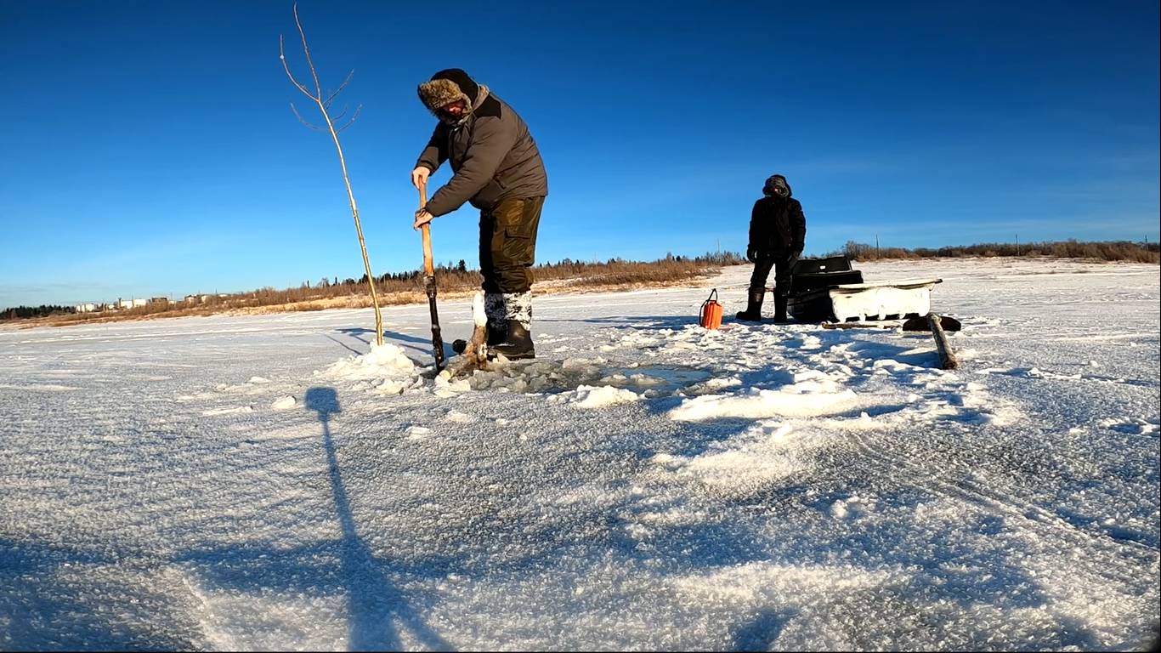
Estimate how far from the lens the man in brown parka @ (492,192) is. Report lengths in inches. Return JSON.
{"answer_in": 168.4}
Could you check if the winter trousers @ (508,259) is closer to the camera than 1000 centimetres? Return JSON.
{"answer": true}
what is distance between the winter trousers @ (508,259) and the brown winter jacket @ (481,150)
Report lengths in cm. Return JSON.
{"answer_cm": 69.0}
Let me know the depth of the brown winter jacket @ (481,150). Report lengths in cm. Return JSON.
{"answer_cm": 404.0}
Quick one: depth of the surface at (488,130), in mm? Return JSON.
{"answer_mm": 4077}
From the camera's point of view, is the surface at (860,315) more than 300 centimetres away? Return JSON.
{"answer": true}
